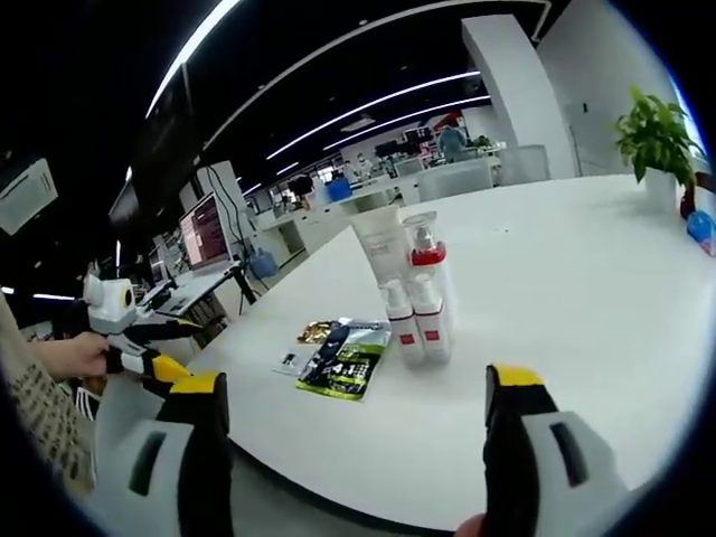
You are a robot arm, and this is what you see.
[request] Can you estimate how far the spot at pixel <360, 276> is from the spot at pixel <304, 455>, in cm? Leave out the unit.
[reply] 43.3
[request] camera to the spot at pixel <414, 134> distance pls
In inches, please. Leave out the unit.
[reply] 169.0
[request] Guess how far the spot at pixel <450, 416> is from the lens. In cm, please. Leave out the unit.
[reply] 18.8
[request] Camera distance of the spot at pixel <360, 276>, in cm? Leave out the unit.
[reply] 57.9
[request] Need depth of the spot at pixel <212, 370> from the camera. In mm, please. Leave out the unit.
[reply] 407
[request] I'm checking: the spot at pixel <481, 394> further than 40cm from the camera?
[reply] No.
